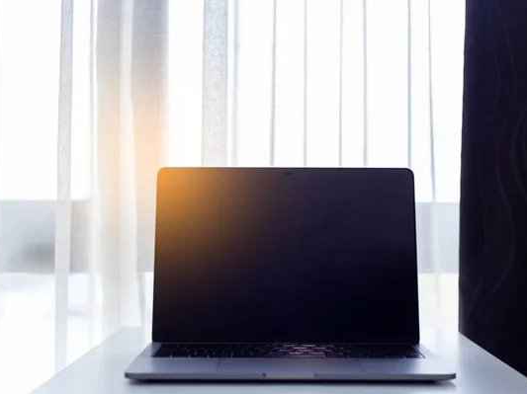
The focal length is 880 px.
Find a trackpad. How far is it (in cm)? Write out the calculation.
Pixel: (288, 367)
Opposite edges: (218, 367), (363, 370)
Apparent size = √((363 - 218)² + (370 - 367)²) = 145 px
Actual size ≈ 14.0 cm
Depth = focal length · actual size / apparent size = 880 · 14.0 / 145 = 85.0 cm
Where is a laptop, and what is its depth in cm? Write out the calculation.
Pixel: (285, 277)
Opposite edges: (154, 272), (415, 280)
Apparent size = √((415 - 154)² + (280 - 272)²) = 261 px
Actual size ≈ 28.9 cm
Depth = focal length · actual size / apparent size = 880 · 28.9 / 261 = 97.4 cm
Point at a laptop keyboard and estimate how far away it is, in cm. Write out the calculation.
Pixel: (285, 351)
Opposite edges: (156, 351), (423, 356)
Apparent size = √((423 - 156)² + (356 - 351)²) = 267 px
Actual size ≈ 28.0 cm
Depth = focal length · actual size / apparent size = 880 · 28.0 / 267 = 92.3 cm
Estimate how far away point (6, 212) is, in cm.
124.3
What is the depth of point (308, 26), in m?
1.253
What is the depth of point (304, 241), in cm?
98.2
